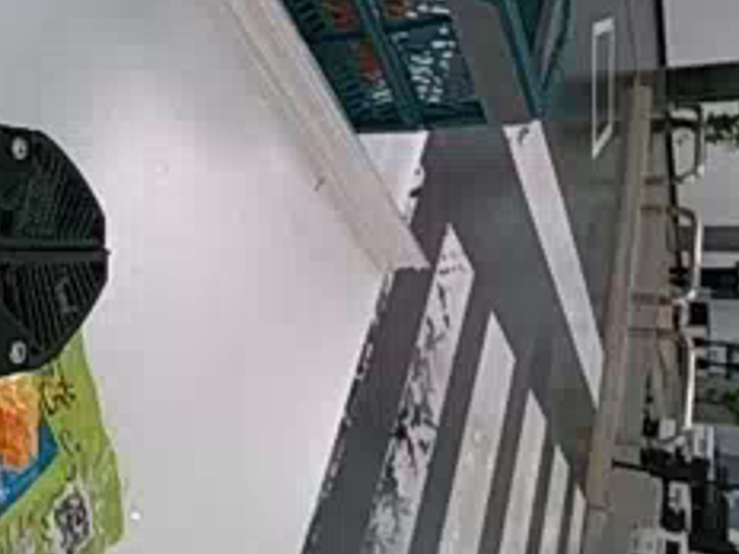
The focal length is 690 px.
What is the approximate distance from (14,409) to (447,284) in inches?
104.06

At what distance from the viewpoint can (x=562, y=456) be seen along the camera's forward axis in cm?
499.7

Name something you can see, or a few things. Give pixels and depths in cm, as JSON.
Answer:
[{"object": "green bag", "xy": [87, 466], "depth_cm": 33.2}]

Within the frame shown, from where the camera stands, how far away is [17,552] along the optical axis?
29.7cm

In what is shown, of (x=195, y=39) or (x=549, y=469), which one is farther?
(x=549, y=469)

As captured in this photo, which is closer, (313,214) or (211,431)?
(211,431)

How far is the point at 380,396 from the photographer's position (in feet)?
7.775

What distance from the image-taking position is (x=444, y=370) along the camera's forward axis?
2.900 meters

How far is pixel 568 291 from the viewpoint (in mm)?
5067

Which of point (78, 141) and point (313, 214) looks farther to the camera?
point (313, 214)

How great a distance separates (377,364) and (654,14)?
8868 millimetres

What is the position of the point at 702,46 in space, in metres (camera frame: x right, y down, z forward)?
(4.502, -3.151, 9.562)

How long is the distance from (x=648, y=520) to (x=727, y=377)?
7.763m

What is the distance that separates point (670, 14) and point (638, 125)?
2811mm

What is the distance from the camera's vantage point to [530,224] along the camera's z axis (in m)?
4.045

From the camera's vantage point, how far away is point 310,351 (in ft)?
1.723

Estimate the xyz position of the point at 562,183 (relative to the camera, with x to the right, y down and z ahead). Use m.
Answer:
(1.292, -0.641, 4.760)

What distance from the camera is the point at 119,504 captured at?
0.359 metres
